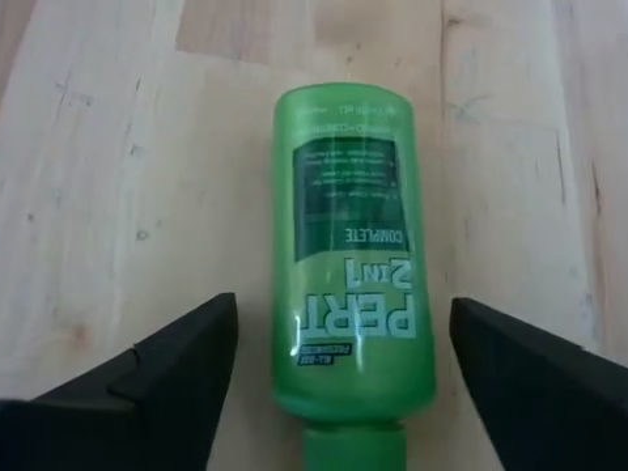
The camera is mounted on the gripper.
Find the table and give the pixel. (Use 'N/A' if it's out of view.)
x=54, y=196
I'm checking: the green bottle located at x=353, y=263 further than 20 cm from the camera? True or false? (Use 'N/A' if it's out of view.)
false
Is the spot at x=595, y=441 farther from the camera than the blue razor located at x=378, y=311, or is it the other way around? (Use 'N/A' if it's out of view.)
N/A
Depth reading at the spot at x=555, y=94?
Roughly 14.7 cm from the viewpoint.
